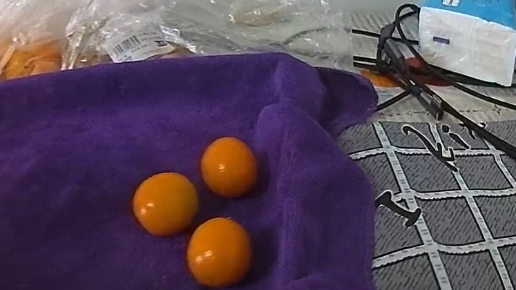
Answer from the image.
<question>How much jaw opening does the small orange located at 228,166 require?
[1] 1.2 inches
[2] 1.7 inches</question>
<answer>[1] 1.2 inches</answer>
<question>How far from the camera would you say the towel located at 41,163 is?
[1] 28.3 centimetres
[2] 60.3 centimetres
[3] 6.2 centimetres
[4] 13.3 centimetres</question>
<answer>[1] 28.3 centimetres</answer>
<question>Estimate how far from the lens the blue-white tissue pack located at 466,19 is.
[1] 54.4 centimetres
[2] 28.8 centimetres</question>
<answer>[2] 28.8 centimetres</answer>
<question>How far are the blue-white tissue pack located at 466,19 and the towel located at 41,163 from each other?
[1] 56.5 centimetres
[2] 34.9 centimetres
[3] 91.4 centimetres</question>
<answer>[2] 34.9 centimetres</answer>
